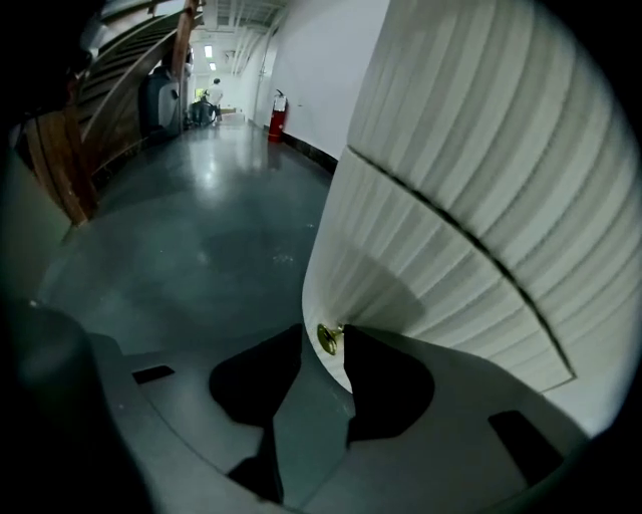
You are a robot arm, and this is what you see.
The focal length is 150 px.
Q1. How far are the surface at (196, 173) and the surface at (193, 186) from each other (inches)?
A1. ~6.6 in

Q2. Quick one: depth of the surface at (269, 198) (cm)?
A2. ~50.6 cm

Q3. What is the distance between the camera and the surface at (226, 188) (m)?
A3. ~0.500 m

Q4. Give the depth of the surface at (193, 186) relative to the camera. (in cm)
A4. ~46.9 cm

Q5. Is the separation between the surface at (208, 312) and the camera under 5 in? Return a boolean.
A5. false

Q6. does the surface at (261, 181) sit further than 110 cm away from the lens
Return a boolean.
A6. false

